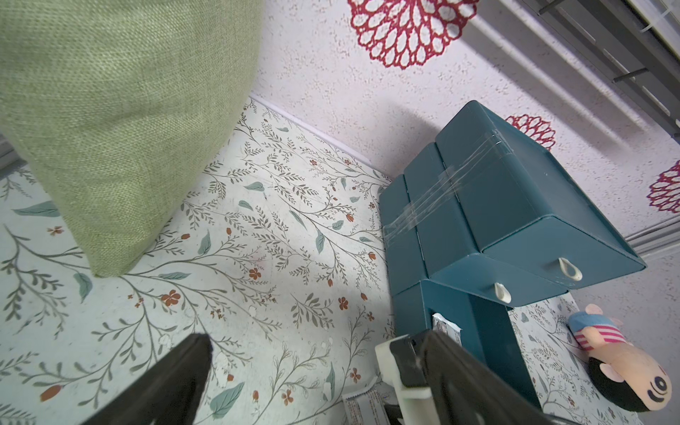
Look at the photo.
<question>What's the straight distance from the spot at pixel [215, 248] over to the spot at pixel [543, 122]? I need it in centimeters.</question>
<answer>Close to 64.1cm.</answer>
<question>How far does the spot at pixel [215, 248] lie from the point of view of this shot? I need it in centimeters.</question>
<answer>About 28.7cm from the camera.</answer>
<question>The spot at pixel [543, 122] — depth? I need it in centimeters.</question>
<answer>47.9cm, roughly.</answer>
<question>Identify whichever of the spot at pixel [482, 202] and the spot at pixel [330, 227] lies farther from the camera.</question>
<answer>The spot at pixel [330, 227].</answer>
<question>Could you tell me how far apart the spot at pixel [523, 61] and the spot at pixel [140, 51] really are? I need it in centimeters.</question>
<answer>Close to 55.5cm.</answer>
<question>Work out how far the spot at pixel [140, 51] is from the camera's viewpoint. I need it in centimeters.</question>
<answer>The depth is 14.8cm.</answer>
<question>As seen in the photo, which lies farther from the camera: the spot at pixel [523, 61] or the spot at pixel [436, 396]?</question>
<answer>My answer is the spot at pixel [523, 61].</answer>
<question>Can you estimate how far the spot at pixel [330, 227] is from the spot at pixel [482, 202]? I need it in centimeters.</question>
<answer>My estimate is 21.4cm.</answer>
